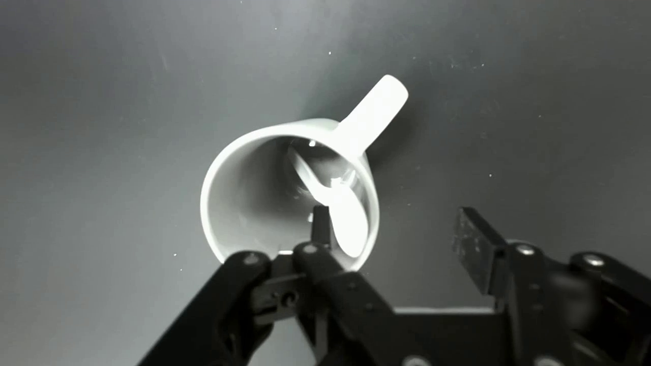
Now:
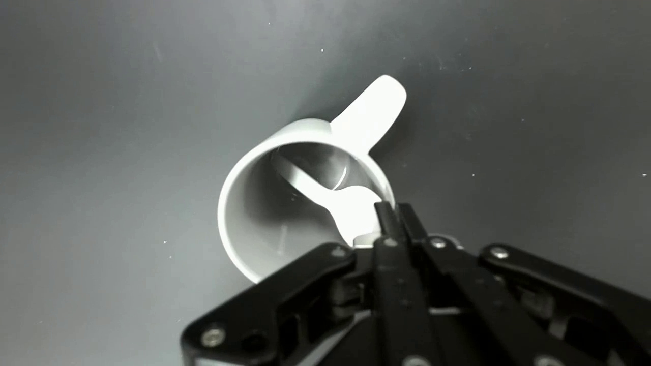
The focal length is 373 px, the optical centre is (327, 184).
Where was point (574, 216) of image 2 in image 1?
[596, 215]
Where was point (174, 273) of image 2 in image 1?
[184, 285]
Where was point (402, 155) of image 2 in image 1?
[414, 157]
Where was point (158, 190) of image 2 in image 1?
[167, 200]
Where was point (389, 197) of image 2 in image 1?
moved
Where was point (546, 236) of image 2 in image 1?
[567, 237]
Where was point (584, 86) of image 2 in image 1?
[601, 79]
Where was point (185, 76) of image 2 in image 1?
[193, 84]
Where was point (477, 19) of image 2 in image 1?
[488, 15]
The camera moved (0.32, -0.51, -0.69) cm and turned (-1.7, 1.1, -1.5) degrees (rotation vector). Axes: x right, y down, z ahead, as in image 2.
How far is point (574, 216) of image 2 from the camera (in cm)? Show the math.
In image 1: (596, 215)
Lens distortion: small
With the camera's turn undone = (596, 215) rotated by (1.7, -1.1, 1.5) degrees = (584, 210)
Shift in x = 584 - 574 = 10 px
Pixels from centre = 584 - 327 = 257 px
Depth = (focal length * move right - pixels from centre * move ahead) / shift = (373 * 0.32 - 257 * (-0.69)) / 10 = (119.36 - (-177.33)) / 10 = 296.69 / 10 = 29.7 cm
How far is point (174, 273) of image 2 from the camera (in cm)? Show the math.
In image 1: (184, 285)
Lens distortion: small
With the camera's turn undone = (184, 285) rotated by (1.7, -1.1, 1.5) degrees = (174, 270)
Shift in y = 270 - 273 = -3 px, too small to triangulate
Estimated depth ~ 35.3 cm
